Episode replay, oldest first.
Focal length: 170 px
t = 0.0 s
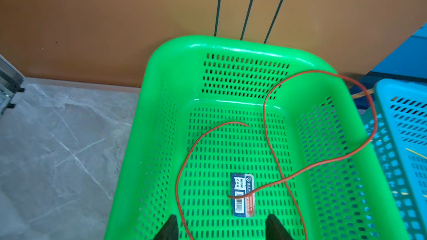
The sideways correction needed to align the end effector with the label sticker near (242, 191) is 26 mm to the right.
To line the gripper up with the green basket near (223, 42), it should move 1 mm to the left and 82 mm up.
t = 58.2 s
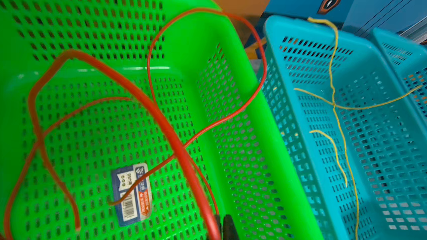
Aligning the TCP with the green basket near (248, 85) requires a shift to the right.
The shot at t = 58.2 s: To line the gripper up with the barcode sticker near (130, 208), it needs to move 95 mm to the left.
